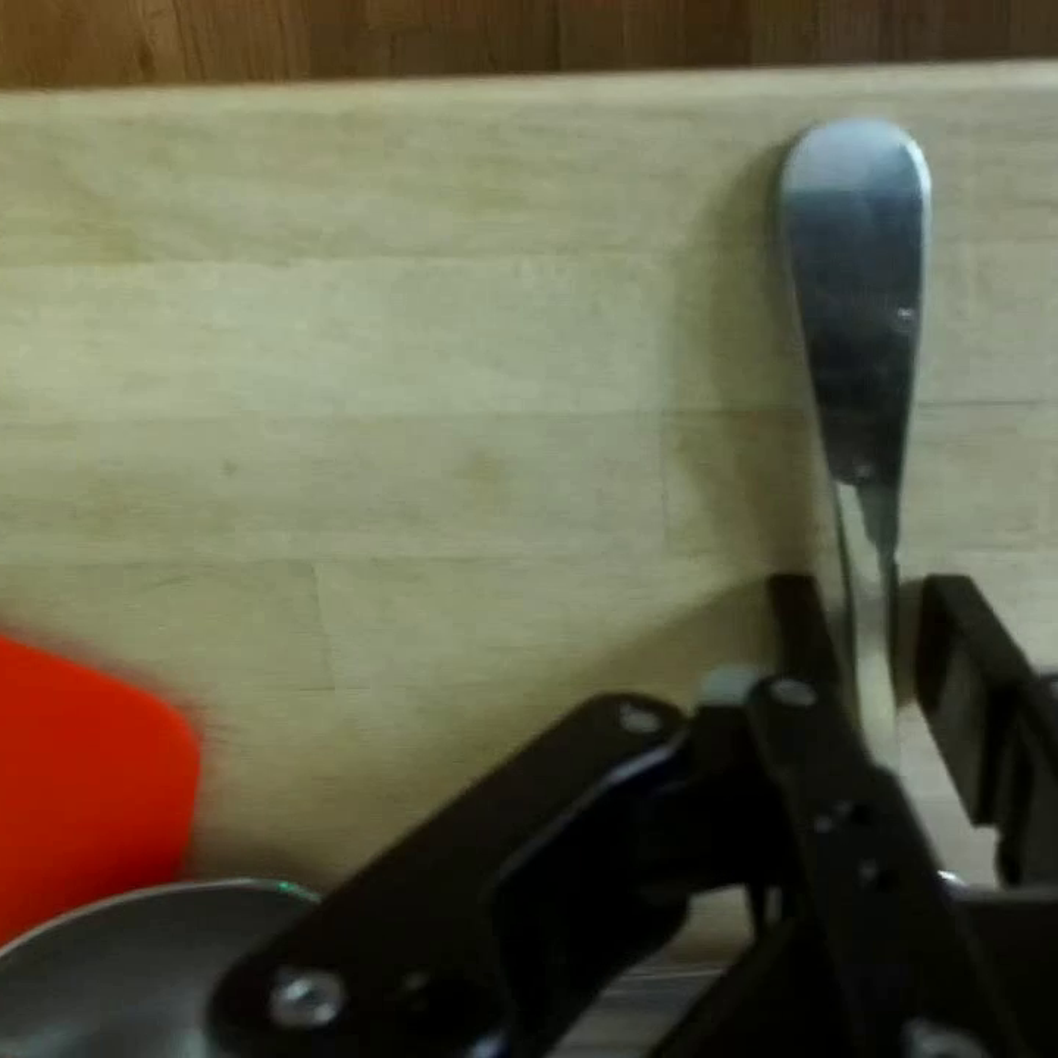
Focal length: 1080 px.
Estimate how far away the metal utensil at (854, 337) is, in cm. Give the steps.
Real span ~ 8.6 cm
Edge pixels: (854, 119), (854, 692)
Apparent span = 692 - 119 = 573 px
Depth = focal length * real span / apparent span = 1080 * 8.6 / 573 = 16.2 cm
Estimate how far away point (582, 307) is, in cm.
15.2
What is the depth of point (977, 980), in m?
0.075
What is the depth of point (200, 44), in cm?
97.6
